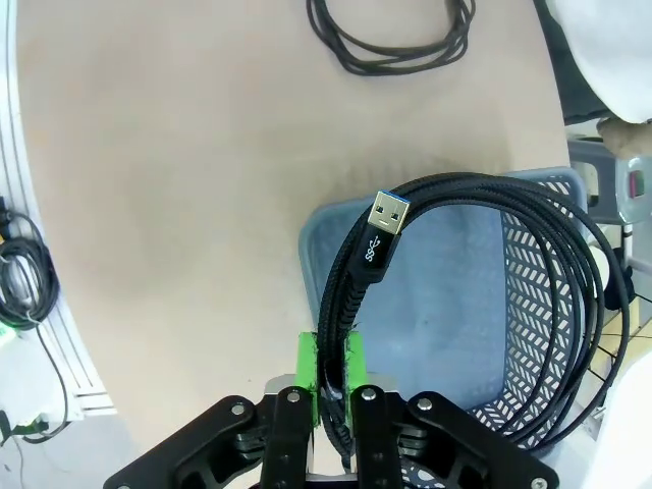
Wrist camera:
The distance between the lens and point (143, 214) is 32.7 cm.
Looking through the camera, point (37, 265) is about 43.8 cm away.
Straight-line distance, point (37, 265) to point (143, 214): 29.0 cm.
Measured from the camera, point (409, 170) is 34.3 cm away.
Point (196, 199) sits 32.9 cm from the camera.
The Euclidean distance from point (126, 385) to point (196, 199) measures 23.3 cm.
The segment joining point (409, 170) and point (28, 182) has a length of 54.5 cm.
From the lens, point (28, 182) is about 42.6 cm away.
